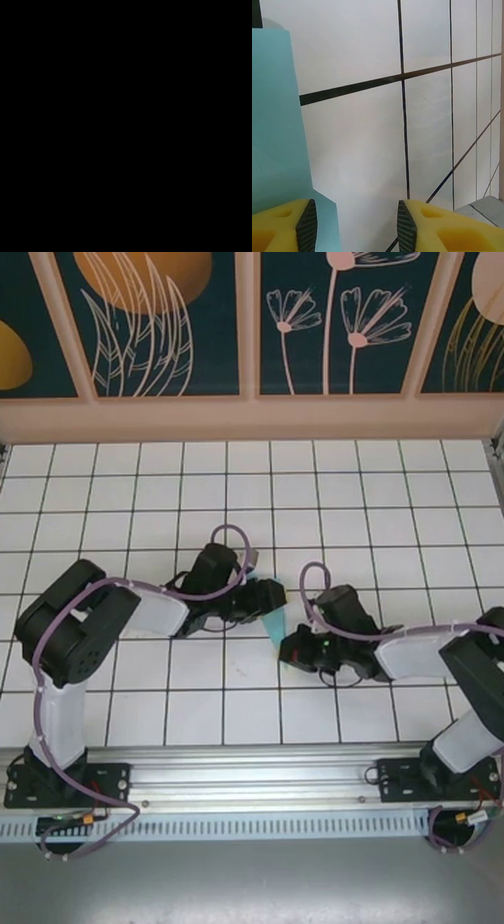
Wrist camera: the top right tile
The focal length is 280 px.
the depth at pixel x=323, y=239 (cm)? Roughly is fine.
Looks like 12 centimeters.

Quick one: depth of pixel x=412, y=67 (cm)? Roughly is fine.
Roughly 18 centimeters.

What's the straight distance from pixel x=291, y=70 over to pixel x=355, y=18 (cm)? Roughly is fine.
I'd say 5 centimeters.

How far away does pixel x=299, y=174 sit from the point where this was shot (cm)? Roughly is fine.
Close to 10 centimeters.

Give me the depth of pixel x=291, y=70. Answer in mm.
About 94 millimeters.

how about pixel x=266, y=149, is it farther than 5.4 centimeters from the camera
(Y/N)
Y

